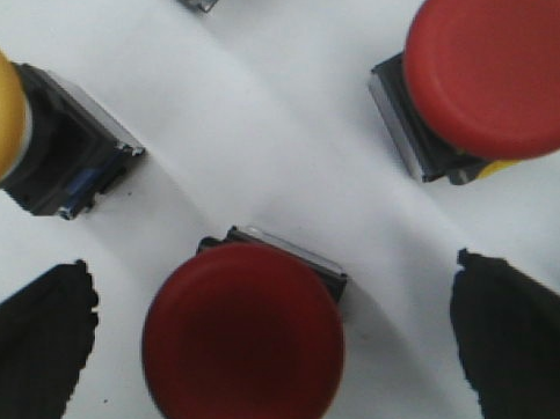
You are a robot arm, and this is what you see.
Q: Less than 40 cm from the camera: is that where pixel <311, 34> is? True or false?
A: True
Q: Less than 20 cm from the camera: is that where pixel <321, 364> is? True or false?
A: True
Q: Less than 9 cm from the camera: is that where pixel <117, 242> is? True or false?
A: False
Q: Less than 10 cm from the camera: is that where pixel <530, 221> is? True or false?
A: False
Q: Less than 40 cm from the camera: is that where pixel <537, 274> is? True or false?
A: True
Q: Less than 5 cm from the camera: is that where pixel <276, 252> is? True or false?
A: False
